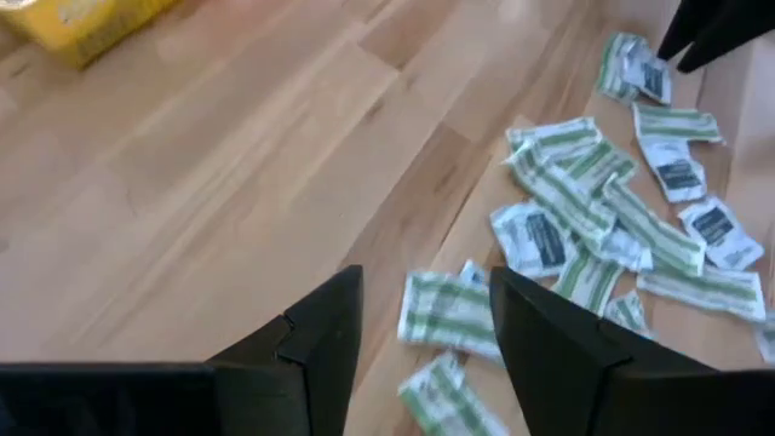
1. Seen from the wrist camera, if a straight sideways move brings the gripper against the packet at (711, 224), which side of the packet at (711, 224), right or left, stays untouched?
right
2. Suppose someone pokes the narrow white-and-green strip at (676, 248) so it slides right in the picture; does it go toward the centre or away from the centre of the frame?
away from the centre
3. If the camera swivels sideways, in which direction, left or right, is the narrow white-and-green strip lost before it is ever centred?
left
